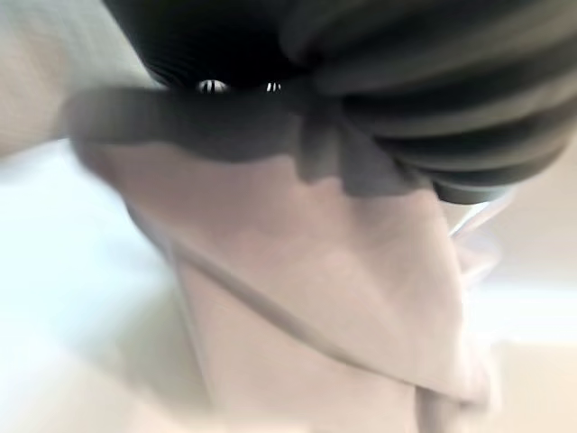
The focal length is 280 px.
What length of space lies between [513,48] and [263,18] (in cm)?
6.4

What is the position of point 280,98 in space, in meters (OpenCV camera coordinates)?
(-0.005, -0.044, 0.093)

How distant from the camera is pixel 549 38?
5.2 centimetres

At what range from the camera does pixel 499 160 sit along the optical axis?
0.076 metres

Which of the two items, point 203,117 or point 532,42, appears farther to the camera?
point 203,117

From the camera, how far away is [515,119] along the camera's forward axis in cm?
6.5

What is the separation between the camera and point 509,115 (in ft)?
0.204

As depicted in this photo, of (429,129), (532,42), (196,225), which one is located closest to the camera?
(532,42)

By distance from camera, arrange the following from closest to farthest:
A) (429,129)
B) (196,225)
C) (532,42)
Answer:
(532,42)
(429,129)
(196,225)

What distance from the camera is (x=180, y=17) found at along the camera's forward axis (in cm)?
8.2

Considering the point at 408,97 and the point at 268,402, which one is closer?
the point at 408,97

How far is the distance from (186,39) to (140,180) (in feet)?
0.157

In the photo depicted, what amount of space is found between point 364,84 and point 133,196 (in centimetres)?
8.4

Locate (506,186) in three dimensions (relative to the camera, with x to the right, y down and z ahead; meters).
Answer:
(0.068, -0.015, 0.091)

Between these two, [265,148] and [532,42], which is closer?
[532,42]

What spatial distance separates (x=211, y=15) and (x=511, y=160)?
9.2 centimetres

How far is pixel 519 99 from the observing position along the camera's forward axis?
0.059 metres

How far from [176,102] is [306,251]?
2.66 inches

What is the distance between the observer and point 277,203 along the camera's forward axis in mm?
96

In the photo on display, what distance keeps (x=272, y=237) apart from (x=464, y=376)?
124 millimetres

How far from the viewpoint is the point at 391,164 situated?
0.095m

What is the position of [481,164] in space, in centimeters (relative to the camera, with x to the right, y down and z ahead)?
(5.2, -1.9, 7.8)

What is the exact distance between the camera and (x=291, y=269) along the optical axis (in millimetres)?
99
